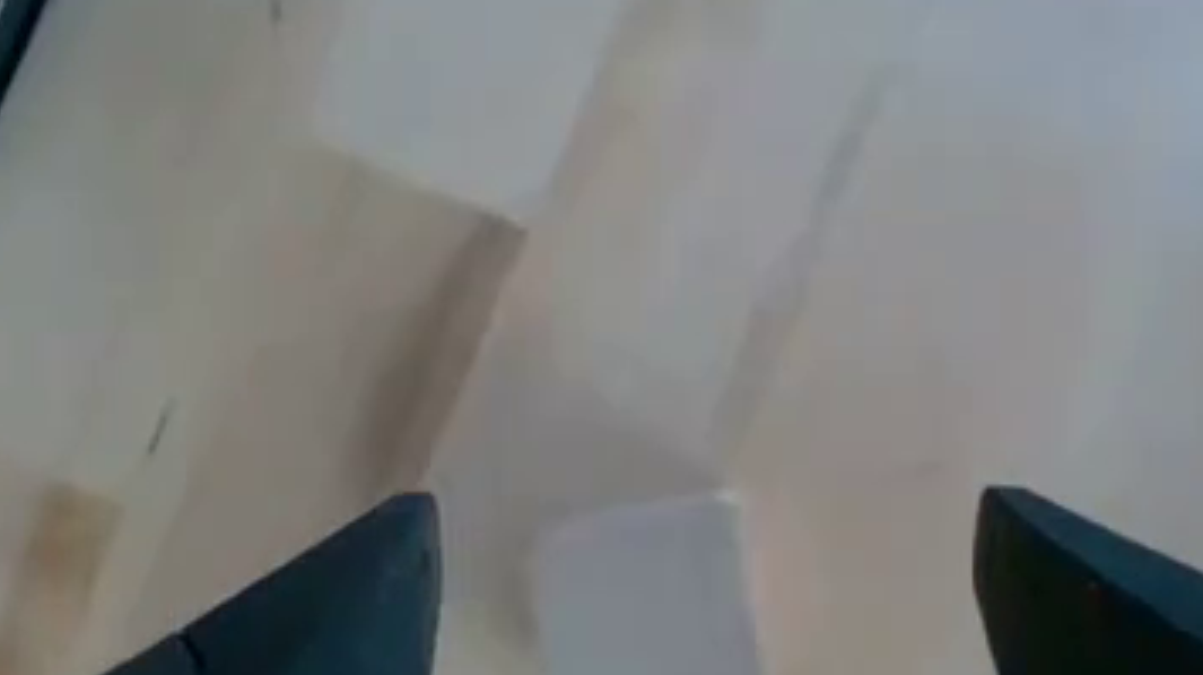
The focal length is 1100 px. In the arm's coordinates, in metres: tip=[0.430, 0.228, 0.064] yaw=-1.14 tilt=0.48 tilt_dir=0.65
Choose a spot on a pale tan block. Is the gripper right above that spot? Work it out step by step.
Pale tan block: at (645, 622)
Where the gripper would land: (723, 512)
Offset right in the image ≈ -0.012 m
Offset up in the image ≈ -0.017 m
Image right, in the arm's axes = (cos(yaw), sin(yaw)) = (cos(-1.14), sin(-1.14)) = (0.418, -0.909)
Image up, in the arm's axes = (-sin(yaw), cos(yaw)) = (0.909, 0.418)
Move = offset right · image right + offset up · image up = -0.012 · (0.418, -0.909) + (-0.017) · (0.909, 0.418) = (-0.020, 0.004) m
New position = tip + move = (0.430, 0.228) + (-0.020, 0.004) = (0.410, 0.232) m
Length of the move = √((-0.020)² + 0.004²) = 0.02040 m
Lined up (within 0.02 m)? 0.02040 ≥ 0.02, so no
